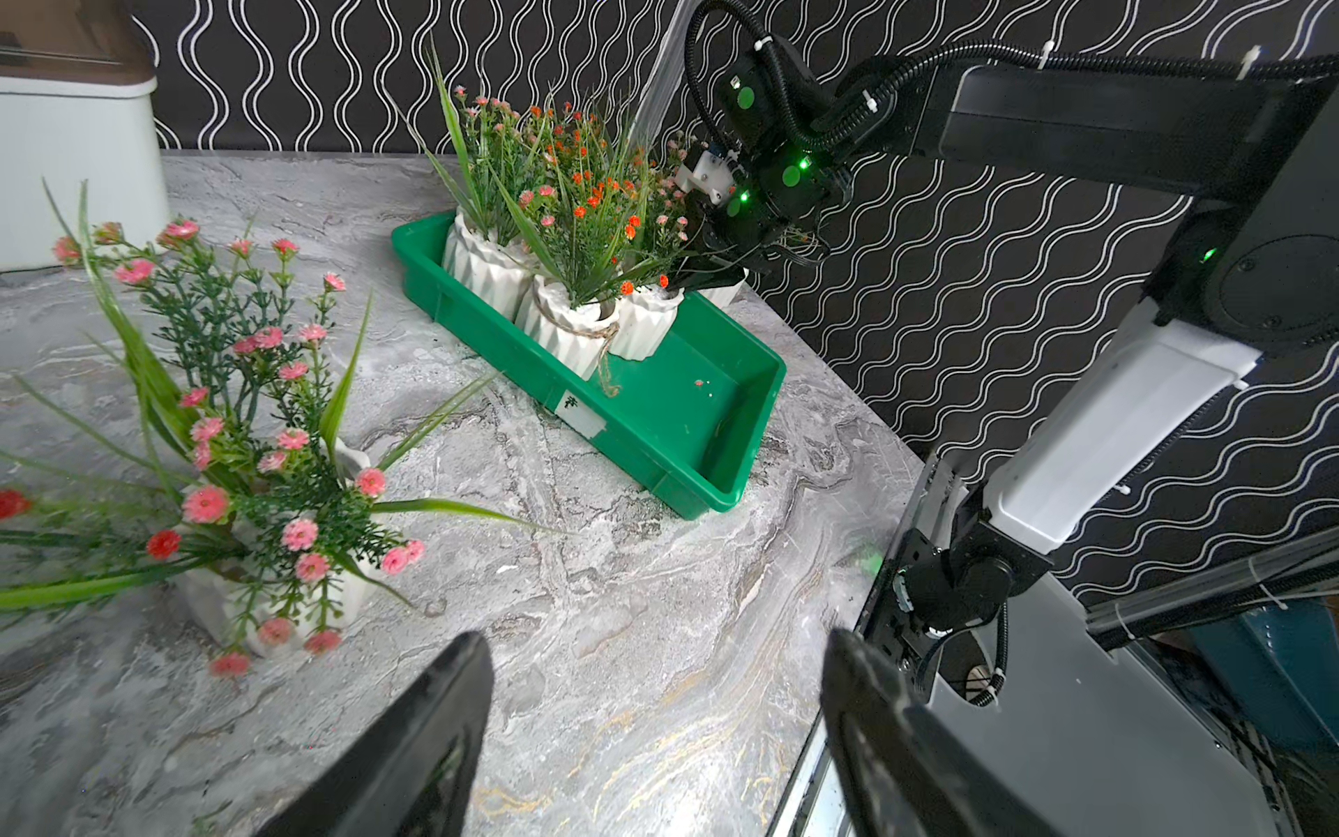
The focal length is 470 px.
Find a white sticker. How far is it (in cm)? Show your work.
Pixel: (583, 420)
Edge pixels: (560, 400), (599, 432)
Apparent span = √((599 − 560)² + (432 − 400)²) = 50 px
Physical span ≈ 4.4 cm
Distance from the camera = focal length × physical span ÷ apparent span = 470 × 4.4 ÷ 50 = 41.4 cm
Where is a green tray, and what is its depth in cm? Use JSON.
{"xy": [681, 425], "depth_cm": 51.7}
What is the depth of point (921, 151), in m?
0.356
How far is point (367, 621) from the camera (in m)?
0.286
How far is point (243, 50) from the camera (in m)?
0.445
